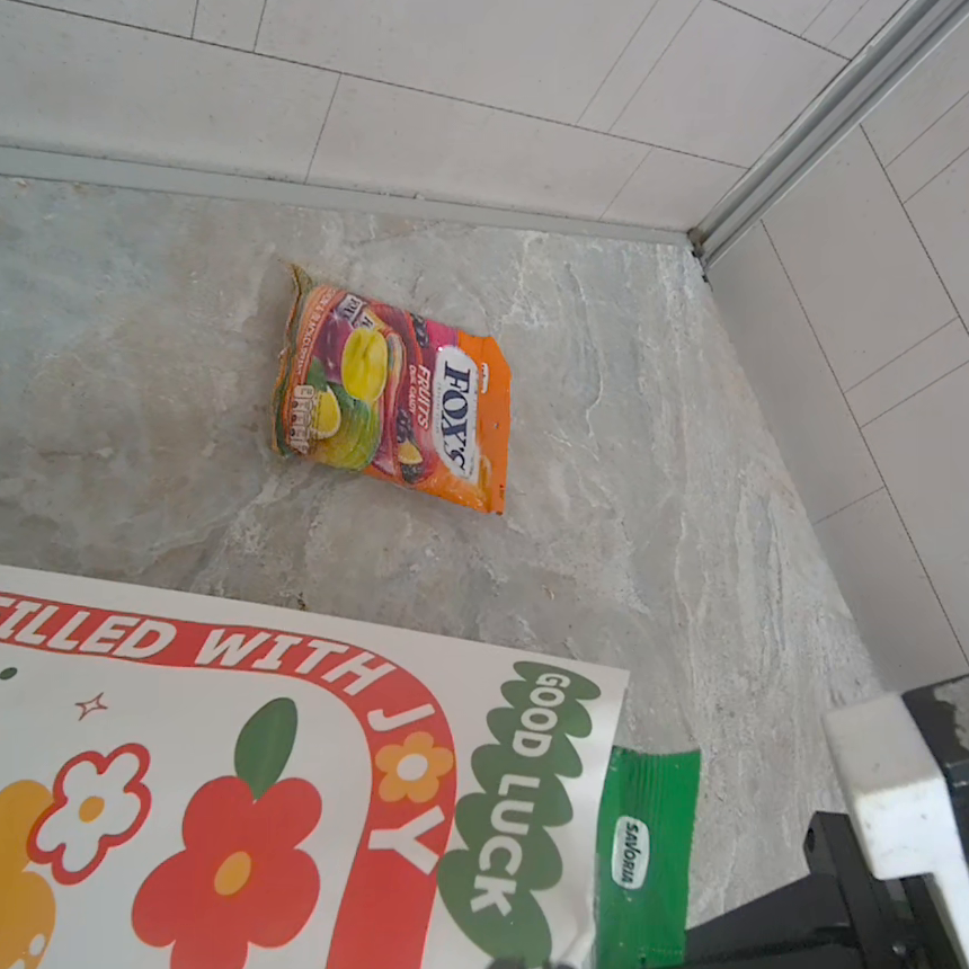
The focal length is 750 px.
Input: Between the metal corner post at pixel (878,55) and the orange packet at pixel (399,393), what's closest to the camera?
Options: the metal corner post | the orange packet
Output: the orange packet
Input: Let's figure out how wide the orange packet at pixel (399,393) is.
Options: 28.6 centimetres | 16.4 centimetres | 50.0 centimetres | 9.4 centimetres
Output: 16.4 centimetres
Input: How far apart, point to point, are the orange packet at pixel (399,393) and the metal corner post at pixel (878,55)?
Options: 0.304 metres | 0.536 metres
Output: 0.536 metres
